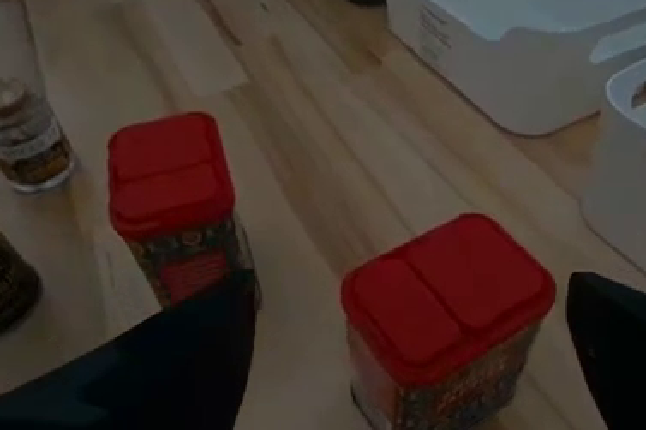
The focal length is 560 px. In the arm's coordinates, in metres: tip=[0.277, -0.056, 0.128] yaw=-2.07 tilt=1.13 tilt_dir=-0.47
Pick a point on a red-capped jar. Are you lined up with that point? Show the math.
Red-capped jar: at (448, 334)
Spot straight below the gripper: below the picture
Error right in the picture ≈ 0.011 m
Error up in the picture ≈ 0.026 m
Picture right, in the arm's axes = (cos(yaw), sin(yaw)) = (cos(-2.07), sin(-2.07)) = (-0.479, -0.878)
Picture up, in the arm's axes = (-sin(yaw), cos(yaw)) = (0.878, -0.479)
Move = error right × picture right + error up × picture up = 0.011 × (-0.479, -0.878) + 0.026 × (0.878, -0.479) = (0.018, -0.022) m
Goal = tip + move = (0.277, -0.056) + (0.018, -0.022) = (0.295, -0.078) m
Distance to move = √(0.018² + (-0.022)²) = 0.028 m
Lined up (within 0.02 m)? 0.028 ≥ 0.02, so no
